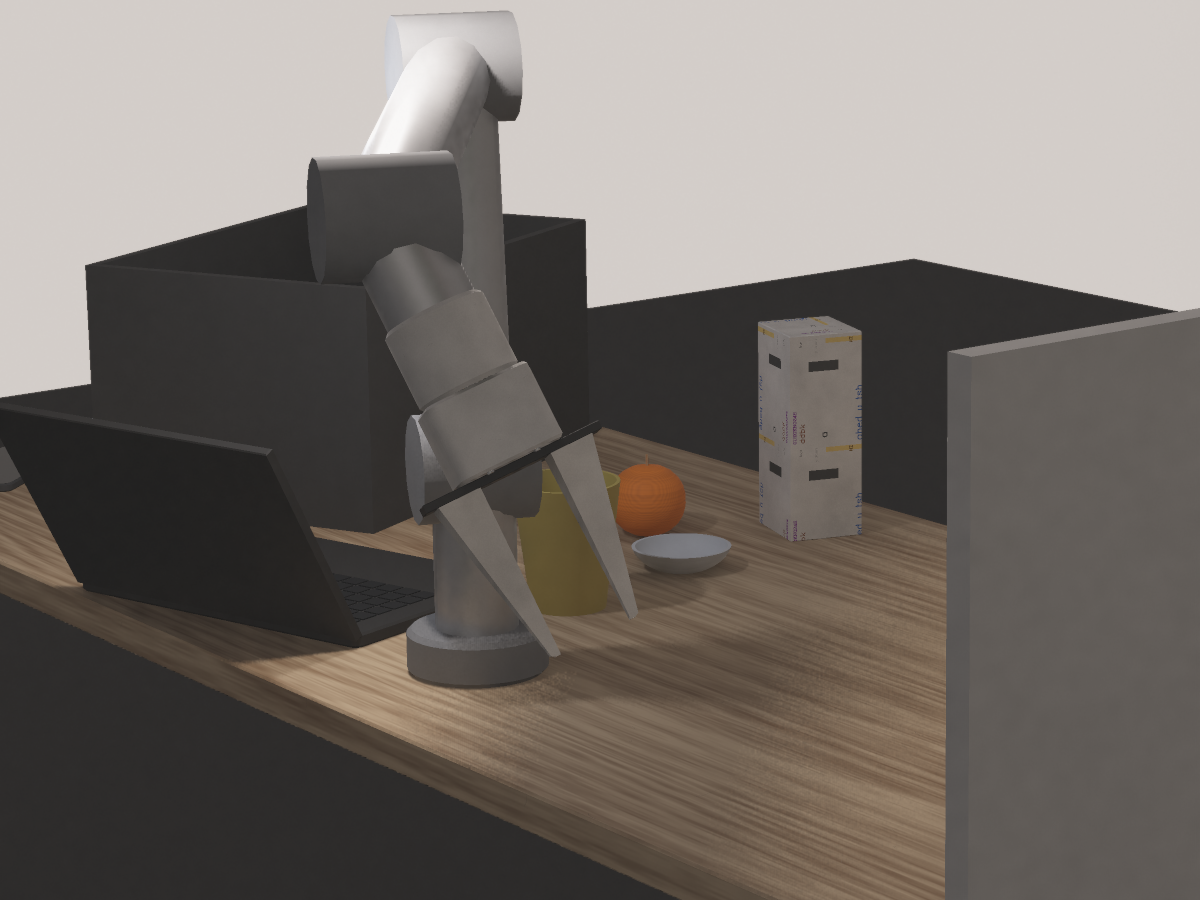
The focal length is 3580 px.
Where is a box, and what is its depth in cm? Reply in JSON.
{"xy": [810, 428], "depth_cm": 309.4}
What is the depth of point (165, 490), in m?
2.814
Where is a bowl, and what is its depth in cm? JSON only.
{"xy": [681, 552], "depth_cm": 305.8}
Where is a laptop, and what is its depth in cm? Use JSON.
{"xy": [205, 531], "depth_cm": 282.2}
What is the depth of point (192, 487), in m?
2.788
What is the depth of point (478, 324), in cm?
231.5
